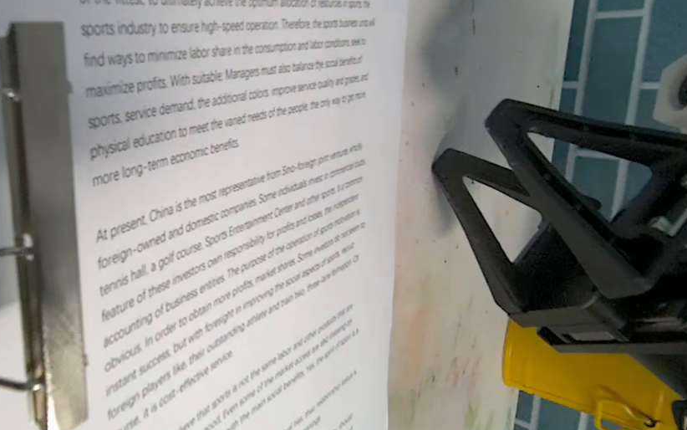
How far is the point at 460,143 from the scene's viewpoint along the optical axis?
1.214 ft

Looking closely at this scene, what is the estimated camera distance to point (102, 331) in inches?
5.20

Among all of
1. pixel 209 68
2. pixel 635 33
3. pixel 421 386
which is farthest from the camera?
pixel 635 33

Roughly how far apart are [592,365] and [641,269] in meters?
0.311

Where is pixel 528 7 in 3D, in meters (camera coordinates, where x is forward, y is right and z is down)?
(0.463, 0.120, -0.139)

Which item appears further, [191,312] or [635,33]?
[635,33]

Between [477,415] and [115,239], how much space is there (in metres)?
0.441

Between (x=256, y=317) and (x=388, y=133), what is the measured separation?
112mm

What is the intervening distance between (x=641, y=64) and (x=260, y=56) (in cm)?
57.0

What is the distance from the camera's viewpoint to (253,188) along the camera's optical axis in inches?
7.23

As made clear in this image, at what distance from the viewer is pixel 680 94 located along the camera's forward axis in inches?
13.07

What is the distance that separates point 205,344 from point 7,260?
0.081 metres

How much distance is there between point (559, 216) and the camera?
25.9 centimetres

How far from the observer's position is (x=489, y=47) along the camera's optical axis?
39.4 cm

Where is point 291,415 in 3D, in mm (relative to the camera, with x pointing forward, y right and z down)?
(233, -23, 74)

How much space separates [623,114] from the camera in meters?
0.667

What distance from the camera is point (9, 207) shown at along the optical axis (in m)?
0.101

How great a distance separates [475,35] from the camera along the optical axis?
1.205 ft

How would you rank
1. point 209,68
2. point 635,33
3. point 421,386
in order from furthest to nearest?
point 635,33, point 421,386, point 209,68

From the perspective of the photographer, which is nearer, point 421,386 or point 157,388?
point 157,388

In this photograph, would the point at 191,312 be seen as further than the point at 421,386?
No

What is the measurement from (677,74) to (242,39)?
0.244 metres

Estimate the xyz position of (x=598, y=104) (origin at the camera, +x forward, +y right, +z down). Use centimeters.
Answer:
(67.5, 23.2, -10.6)
